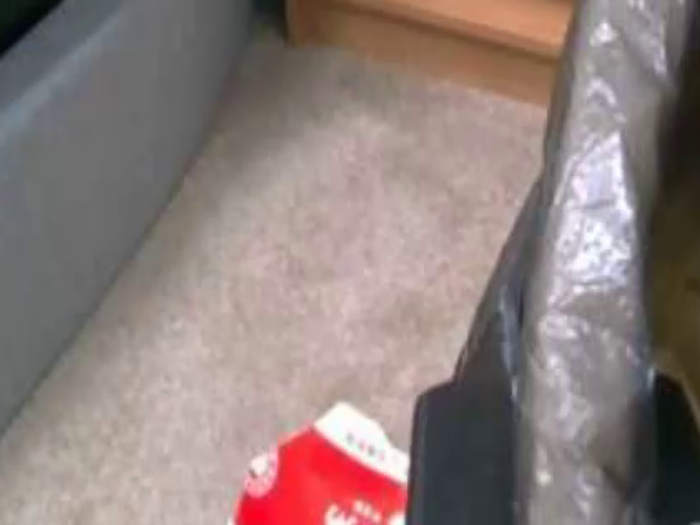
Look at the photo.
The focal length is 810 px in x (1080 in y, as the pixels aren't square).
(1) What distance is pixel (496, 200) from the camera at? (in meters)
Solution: 0.847m
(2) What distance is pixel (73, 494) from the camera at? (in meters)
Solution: 0.652m
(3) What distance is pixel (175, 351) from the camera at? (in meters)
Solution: 0.739m
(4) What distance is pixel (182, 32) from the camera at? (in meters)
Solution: 0.825m
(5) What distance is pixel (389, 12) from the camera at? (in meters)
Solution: 0.990m
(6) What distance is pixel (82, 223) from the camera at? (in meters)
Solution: 0.727m
